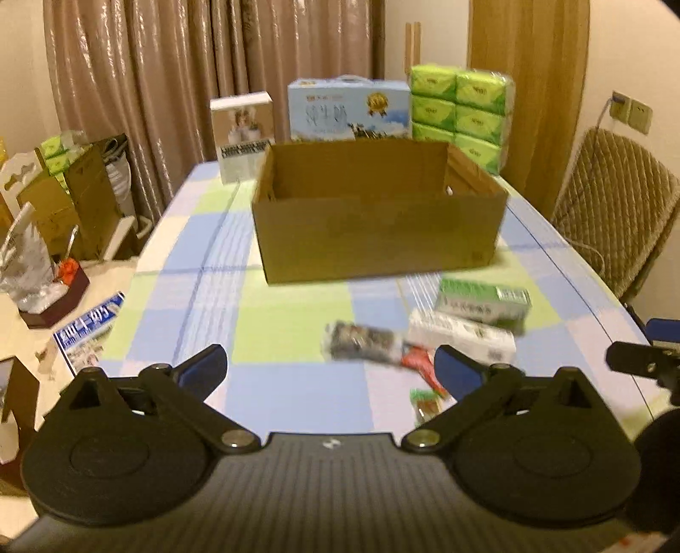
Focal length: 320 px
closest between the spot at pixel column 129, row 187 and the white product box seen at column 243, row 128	The white product box seen at column 243, row 128.
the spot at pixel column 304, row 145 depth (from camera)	52.1 centimeters.
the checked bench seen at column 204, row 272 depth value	46.6 centimeters.
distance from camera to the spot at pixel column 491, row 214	39.3 centimeters.
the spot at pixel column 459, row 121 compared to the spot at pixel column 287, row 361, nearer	The spot at pixel column 287, row 361.
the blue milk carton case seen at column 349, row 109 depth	65.4 centimeters.
